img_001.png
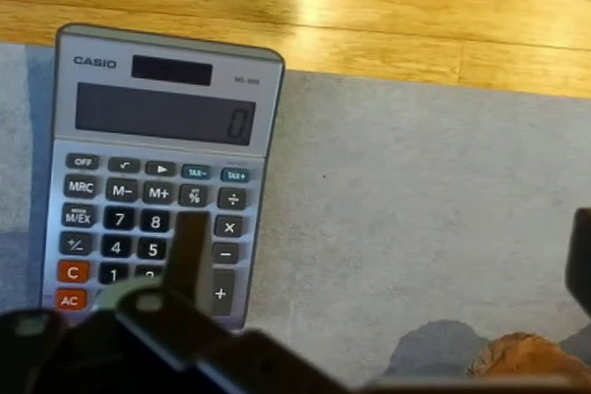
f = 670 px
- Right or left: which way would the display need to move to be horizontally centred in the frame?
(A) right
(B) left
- A
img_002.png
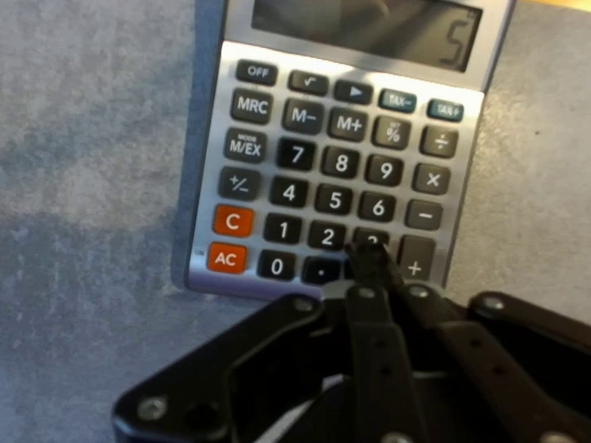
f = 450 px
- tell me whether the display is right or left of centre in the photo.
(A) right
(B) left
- A
